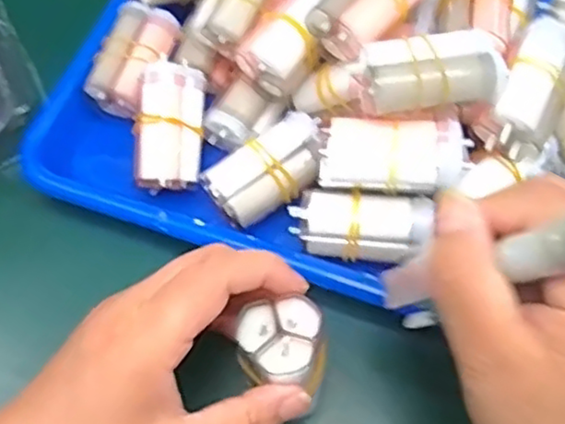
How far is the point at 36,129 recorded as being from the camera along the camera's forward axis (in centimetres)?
37.5

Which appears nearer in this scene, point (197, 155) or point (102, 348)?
point (102, 348)

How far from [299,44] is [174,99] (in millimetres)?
72

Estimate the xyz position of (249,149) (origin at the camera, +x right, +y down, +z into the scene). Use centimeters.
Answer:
(-1.7, -3.2, 34.7)

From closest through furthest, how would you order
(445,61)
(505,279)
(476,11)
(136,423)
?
(505,279), (136,423), (445,61), (476,11)

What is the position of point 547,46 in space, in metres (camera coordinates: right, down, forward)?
(0.131, -0.082, 0.328)

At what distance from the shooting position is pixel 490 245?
0.23 m

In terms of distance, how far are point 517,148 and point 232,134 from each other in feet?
0.48

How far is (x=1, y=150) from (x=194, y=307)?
0.20 meters

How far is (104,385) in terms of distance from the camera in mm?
244

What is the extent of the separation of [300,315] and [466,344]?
7.6 cm

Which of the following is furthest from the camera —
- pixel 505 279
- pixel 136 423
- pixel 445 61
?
pixel 445 61

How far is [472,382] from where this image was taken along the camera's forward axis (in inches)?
9.11

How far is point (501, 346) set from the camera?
0.726ft

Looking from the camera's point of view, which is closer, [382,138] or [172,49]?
[382,138]

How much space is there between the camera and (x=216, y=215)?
36.2 centimetres

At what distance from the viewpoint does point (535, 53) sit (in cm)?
32.4

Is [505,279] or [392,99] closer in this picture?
[505,279]

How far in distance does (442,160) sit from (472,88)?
0.04 m

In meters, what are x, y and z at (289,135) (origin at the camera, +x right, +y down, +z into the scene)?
(0.004, -0.040, 0.351)

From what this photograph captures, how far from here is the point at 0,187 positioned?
0.40 meters

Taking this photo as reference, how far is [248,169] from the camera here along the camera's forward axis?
0.34 meters

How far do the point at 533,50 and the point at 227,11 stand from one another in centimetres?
15.8
